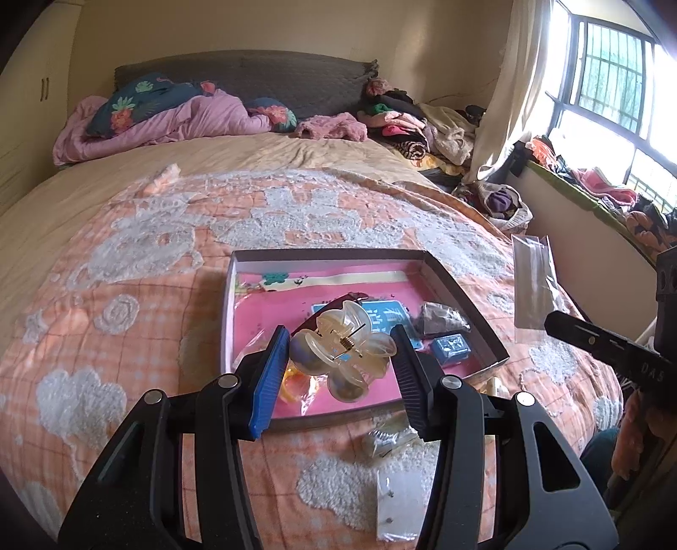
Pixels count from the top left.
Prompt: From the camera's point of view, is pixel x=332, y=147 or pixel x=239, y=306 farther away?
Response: pixel x=332, y=147

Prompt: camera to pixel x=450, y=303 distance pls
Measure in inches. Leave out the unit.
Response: 13.9

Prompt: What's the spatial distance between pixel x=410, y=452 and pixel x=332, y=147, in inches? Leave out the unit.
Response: 47.2

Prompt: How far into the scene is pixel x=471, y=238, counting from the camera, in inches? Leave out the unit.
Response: 22.2

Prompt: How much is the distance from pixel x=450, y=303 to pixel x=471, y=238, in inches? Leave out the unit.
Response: 11.5

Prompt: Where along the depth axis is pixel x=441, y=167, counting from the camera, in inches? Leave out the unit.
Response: 62.2

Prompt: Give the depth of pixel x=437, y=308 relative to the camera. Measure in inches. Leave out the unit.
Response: 11.8

